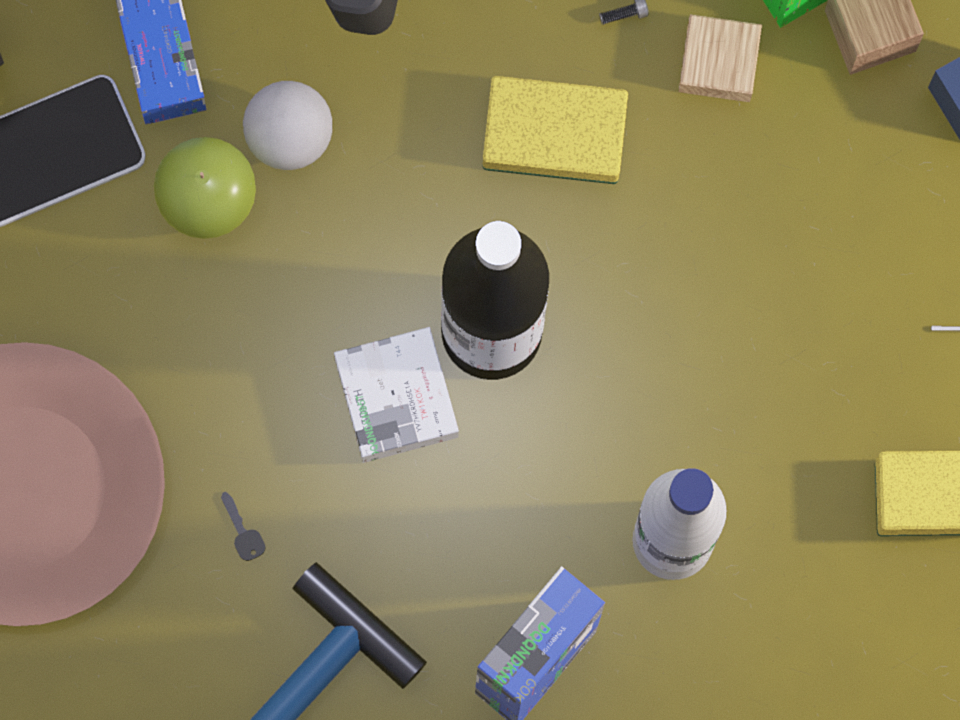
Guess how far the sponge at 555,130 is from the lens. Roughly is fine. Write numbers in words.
Three hundred twenty-one centimetres

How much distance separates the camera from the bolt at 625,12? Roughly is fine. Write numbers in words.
Three hundred twenty-four centimetres

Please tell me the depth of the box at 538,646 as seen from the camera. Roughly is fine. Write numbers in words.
Three hundred centimetres

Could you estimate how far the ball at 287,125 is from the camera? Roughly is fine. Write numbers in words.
Three hundred seventeen centimetres

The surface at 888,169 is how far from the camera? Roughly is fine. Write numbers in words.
Three hundred twenty-four centimetres

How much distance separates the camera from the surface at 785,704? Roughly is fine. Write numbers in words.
Three hundred sixteen centimetres

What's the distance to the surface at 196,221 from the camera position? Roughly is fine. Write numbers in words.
Three hundred sixteen centimetres

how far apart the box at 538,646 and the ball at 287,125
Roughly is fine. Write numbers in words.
Forty-five centimetres

